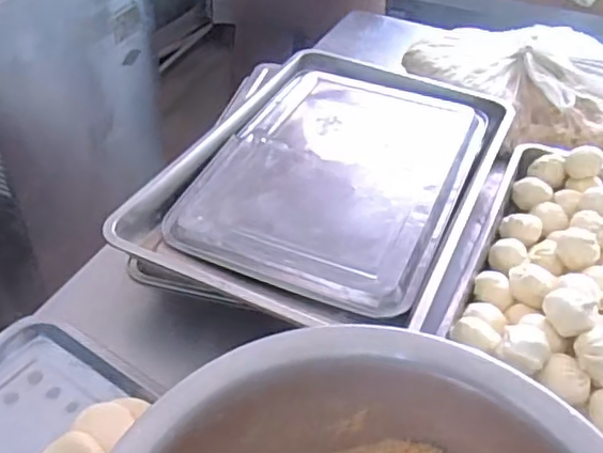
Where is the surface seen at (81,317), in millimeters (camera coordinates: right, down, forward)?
(-272, 113, 785)

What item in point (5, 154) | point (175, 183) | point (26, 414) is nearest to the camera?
point (26, 414)

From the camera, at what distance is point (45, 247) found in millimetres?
1406

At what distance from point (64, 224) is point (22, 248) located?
117 millimetres

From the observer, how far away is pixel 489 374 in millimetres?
555

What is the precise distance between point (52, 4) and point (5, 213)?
0.436 metres

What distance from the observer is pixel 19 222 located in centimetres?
132.8

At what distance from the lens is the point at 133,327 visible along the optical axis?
790mm

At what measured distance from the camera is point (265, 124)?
100.3cm

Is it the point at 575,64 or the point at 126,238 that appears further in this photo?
the point at 575,64

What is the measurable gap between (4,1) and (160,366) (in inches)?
29.85

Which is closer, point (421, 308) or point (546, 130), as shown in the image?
point (421, 308)

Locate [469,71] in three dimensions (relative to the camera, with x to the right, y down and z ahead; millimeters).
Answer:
(302, -279, 1136)

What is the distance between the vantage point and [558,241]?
33.04 inches

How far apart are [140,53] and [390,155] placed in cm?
85.4

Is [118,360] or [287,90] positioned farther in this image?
[287,90]

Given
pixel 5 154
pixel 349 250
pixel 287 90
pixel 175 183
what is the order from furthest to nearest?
pixel 5 154
pixel 287 90
pixel 175 183
pixel 349 250

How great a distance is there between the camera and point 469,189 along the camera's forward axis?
878mm

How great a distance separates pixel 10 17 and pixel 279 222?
0.690 metres

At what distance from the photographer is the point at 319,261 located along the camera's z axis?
768 millimetres

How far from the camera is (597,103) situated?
1119 millimetres

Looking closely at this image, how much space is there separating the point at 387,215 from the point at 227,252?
0.216 metres

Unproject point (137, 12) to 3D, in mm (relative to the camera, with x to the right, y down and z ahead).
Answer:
(-382, -499, 1473)
